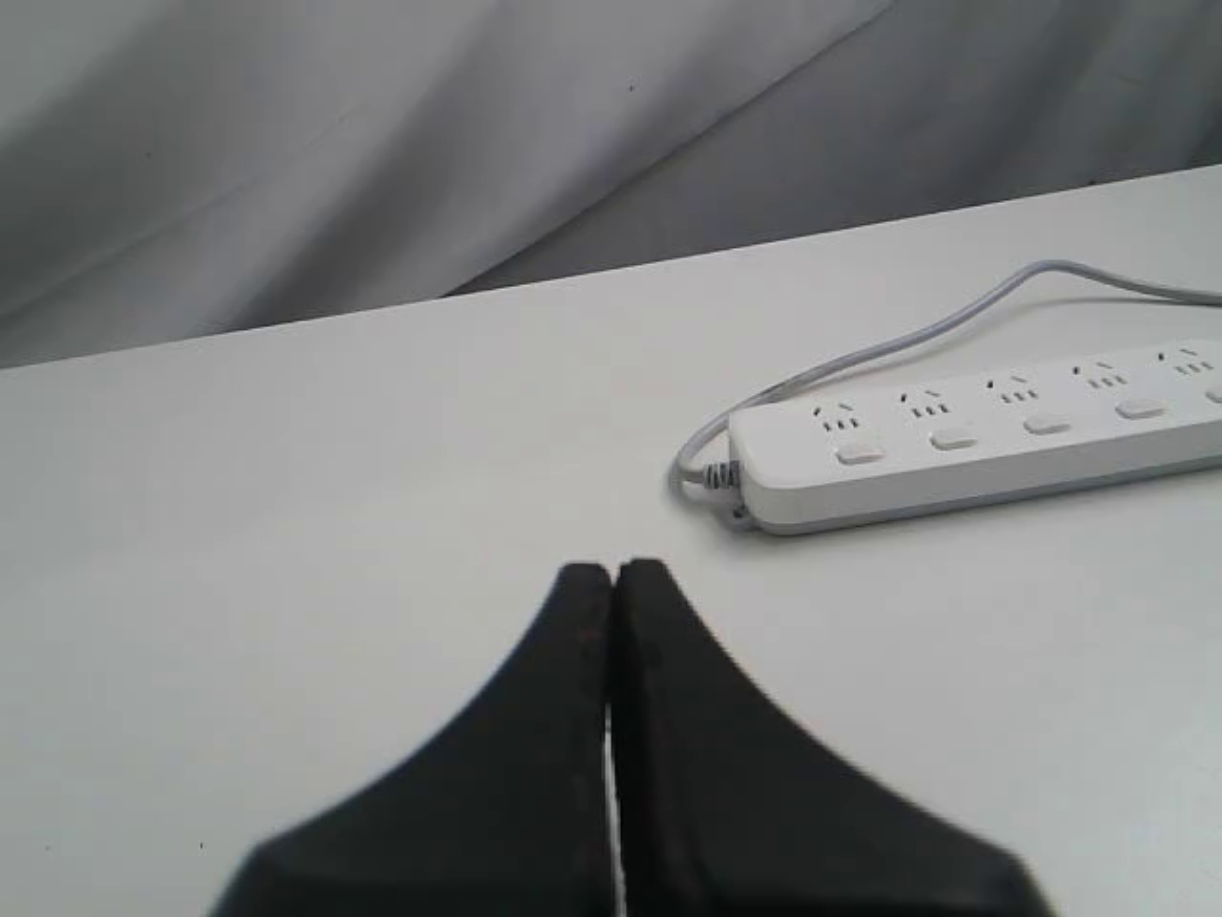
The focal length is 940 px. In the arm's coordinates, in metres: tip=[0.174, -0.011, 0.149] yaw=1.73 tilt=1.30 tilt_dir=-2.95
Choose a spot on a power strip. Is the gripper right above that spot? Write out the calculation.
Power strip: pixel (837, 459)
Spot straight below the gripper: below the picture
Gap right in the picture ≈ 0.080 m
Gap up in the picture ≈ 0.239 m
Picture right, in the arm's axes = (cos(yaw), sin(yaw)) = (cos(1.73), sin(1.73)) = (-0.159, 0.987)
Picture up, in the arm's axes = (-sin(yaw), cos(yaw)) = (-0.987, -0.159)
Move = gap right · picture right + gap up · picture up = 0.080 · (-0.159, 0.987) + 0.239 · (-0.987, -0.159) = (-0.249, 0.041) m
New position = tip + move = (0.174, -0.011) + (-0.249, 0.041) = (-0.075, 0.030) m
Length of the move = √((-0.249)² + 0.041²) = 0.252 m
Lined up (within 0.02 m)? 0.252 ≥ 0.02, so no
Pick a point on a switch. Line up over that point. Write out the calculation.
Switch: pixel (1135, 409)
Spot straight below the gripper: below the picture
Gap right in the picture ≈ 0.209 m
Gap up in the picture ≈ 0.255 m
Picture right, in the arm's axes = (cos(yaw), sin(yaw)) = (cos(1.73), sin(1.73)) = (-0.159, 0.987)
Picture up, in the arm's axes = (-sin(yaw), cos(yaw)) = (-0.987, -0.159)
Move = gap right · picture right + gap up · picture up = 0.209 · (-0.159, 0.987) + 0.255 · (-0.987, -0.159) = (-0.285, 0.166) m
New position = tip + move = (0.174, -0.011) + (-0.285, 0.166) = (-0.111, 0.155) m
Length of the move = √((-0.285)² + 0.166²) = 0.330 m
Lined up before moving (within 0.02 m)? 0.330 ≥ 0.02, so no
